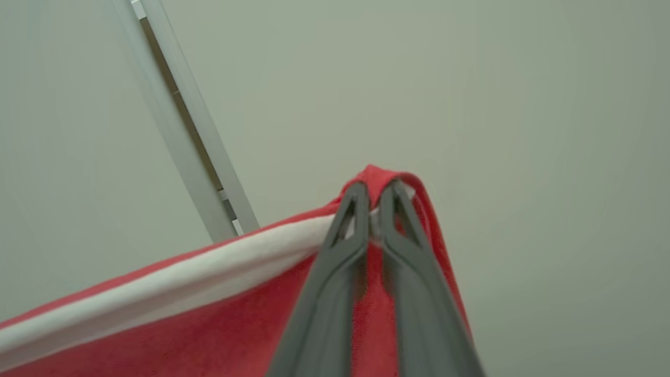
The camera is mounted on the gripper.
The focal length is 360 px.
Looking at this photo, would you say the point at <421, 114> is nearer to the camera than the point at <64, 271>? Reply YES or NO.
YES

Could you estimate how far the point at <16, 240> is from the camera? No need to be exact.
About 0.67 metres

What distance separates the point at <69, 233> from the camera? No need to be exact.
About 0.66 metres

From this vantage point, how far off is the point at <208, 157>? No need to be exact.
About 0.61 metres

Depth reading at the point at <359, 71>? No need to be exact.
About 0.55 metres

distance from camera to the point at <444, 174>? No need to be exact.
About 0.57 metres

